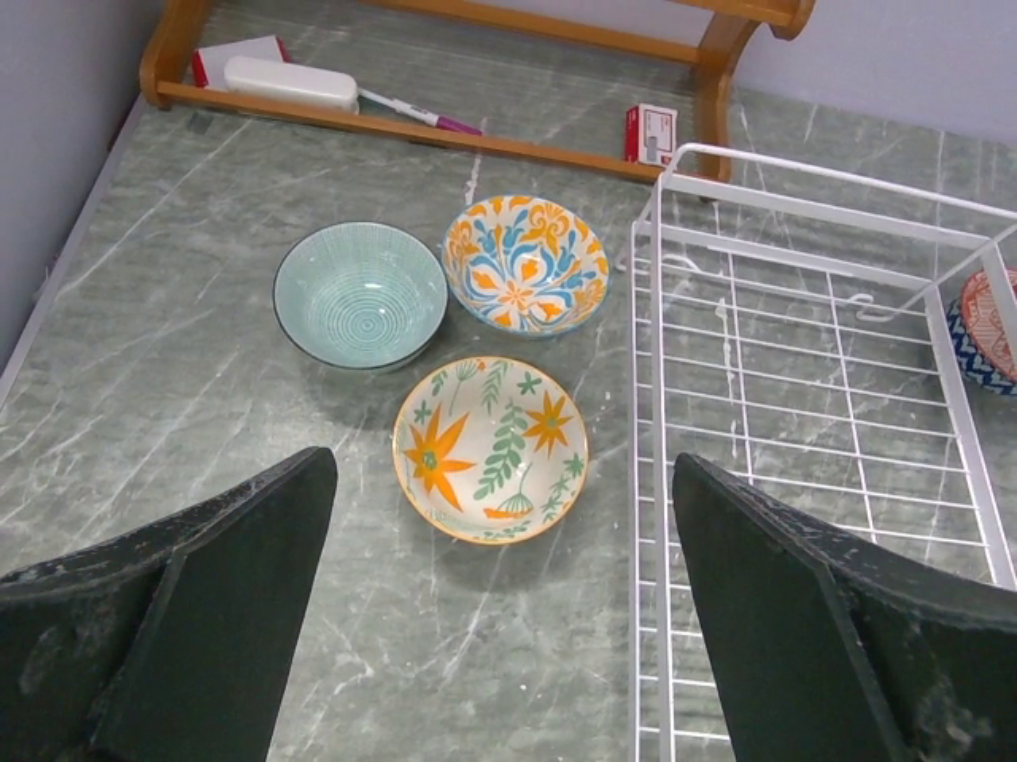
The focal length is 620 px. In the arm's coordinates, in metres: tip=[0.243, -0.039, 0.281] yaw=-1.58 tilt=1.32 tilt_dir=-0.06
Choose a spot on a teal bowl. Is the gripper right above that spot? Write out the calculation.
Teal bowl: at (358, 289)
Where the gripper would land: (432, 597)
Gap right in the picture ≈ -0.065 m
Gap up in the picture ≈ 0.199 m
Picture right, in the arm's axes = (cos(yaw), sin(yaw)) = (cos(-1.58), sin(-1.58)) = (-0.009, -1.000)
Picture up, in the arm's axes = (-sin(yaw), cos(yaw)) = (1.000, -0.009)
Move = gap right × picture right + gap up × picture up = -0.065 × (-0.009, -1.000) + 0.199 × (1.000, -0.009) = (0.200, 0.063) m
Goal = tip + move = (0.243, -0.039) + (0.200, 0.063) = (0.443, 0.024) m
Distance to move = √(0.200² + 0.063²) = 0.210 m
Lined up (within 0.02 m)? 0.210 ≥ 0.02, so no
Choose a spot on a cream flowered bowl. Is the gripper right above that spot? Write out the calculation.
Cream flowered bowl: at (488, 443)
Where the gripper would land: (432, 597)
Gap right in the picture ≈ 0.032 m
Gap up in the picture ≈ 0.100 m
Picture right, in the arm's axes = (cos(yaw), sin(yaw)) = (cos(-1.58), sin(-1.58)) = (-0.009, -1.000)
Picture up, in the arm's axes = (-sin(yaw), cos(yaw)) = (1.000, -0.009)
Move = gap right × picture right + gap up × picture up = 0.032 × (-0.009, -1.000) + 0.100 × (1.000, -0.009) = (0.100, -0.033) m
Goal = tip + move = (0.243, -0.039) + (0.100, -0.033) = (0.343, -0.072) m
Distance to move = √(0.100² + (-0.033)²) = 0.105 m
Lined up (within 0.02 m)? 0.105 ≥ 0.02, so no
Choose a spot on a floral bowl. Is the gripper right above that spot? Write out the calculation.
Floral bowl: at (525, 262)
Where the gripper would land: (432, 597)
Gap right in the picture ≈ 0.058 m
Gap up in the picture ≈ 0.252 m
Picture right, in the arm's axes = (cos(yaw), sin(yaw)) = (cos(-1.58), sin(-1.58)) = (-0.009, -1.000)
Picture up, in the arm's axes = (-sin(yaw), cos(yaw)) = (1.000, -0.009)
Move = gap right × picture right + gap up × picture up = 0.058 × (-0.009, -1.000) + 0.252 × (1.000, -0.009) = (0.251, -0.060) m
Goal = tip + move = (0.243, -0.039) + (0.251, -0.060) = (0.494, -0.099) m
Distance to move = √(0.251² + (-0.060)²) = 0.258 m
Lined up (within 0.02 m)? 0.258 ≥ 0.02, so no
